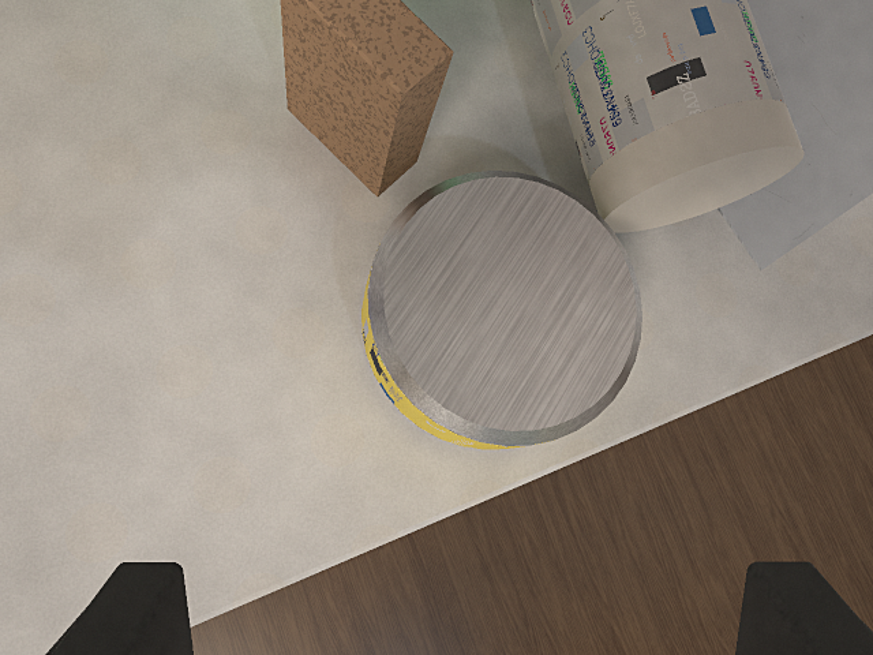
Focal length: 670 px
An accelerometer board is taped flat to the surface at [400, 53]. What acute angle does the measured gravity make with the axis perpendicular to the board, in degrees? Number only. 0
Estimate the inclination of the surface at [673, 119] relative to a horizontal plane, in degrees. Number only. 36
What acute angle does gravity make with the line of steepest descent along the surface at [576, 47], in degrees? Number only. 15
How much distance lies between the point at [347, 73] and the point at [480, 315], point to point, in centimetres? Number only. 8
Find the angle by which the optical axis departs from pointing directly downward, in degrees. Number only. 16
